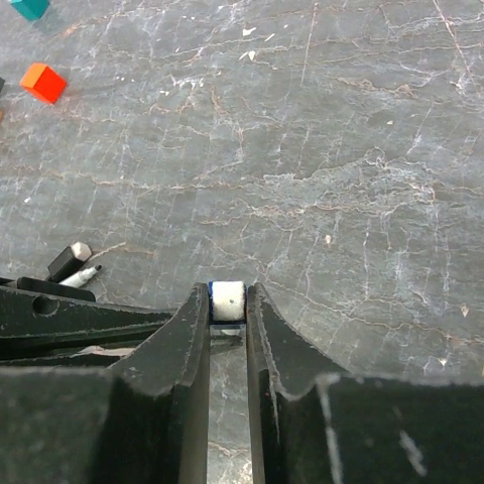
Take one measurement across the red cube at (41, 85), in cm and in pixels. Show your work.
True span ≈ 3.0 cm
Edge pixels: (34, 96), (53, 69)
Span in the image = √((53 − 34)² + (96 − 69)²) = 33 px
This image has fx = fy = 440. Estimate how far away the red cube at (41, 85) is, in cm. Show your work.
Depth = focal length × true span / span in the image = 440 × 3.0 / 33 = 40.0 cm
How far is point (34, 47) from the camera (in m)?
0.47
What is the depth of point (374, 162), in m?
0.23
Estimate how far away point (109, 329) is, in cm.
17.1
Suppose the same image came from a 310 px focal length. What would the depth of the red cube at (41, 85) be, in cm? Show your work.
Depth = focal length × true span / span in the image = 310 × 3.0 / 33 = 28.2 cm
